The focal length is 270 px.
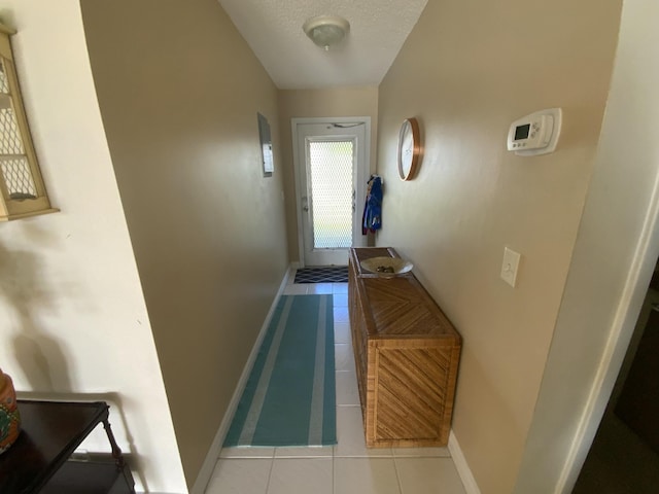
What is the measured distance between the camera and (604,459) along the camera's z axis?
1.32 metres

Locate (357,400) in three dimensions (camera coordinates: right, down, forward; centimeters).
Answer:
(18, 97, 171)

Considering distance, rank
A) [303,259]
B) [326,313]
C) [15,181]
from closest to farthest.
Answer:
[15,181] → [326,313] → [303,259]

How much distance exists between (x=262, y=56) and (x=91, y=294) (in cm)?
226

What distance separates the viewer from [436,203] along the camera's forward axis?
5.11 ft

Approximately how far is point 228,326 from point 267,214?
49.3 inches

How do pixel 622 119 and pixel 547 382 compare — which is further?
pixel 547 382

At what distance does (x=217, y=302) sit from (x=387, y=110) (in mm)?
2443

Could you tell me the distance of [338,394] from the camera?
5.76 ft

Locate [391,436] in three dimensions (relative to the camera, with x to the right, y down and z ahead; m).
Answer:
(0.32, 0.99, 1.41)

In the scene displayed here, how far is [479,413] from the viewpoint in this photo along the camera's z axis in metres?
1.13

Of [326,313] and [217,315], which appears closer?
[217,315]

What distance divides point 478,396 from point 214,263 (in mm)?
1364

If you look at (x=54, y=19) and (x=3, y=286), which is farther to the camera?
(x=3, y=286)

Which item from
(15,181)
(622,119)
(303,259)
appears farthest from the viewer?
(303,259)

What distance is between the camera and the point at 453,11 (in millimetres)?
1278

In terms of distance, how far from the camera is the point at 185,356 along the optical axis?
114 cm

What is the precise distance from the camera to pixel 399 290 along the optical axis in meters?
1.73

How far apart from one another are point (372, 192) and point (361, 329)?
6.50 feet

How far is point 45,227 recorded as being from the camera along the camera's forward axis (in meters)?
0.85

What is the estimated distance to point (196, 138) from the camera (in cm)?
124

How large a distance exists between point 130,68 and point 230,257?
1000 millimetres

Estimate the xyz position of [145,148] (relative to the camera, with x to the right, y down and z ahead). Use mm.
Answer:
(-612, -328, 906)
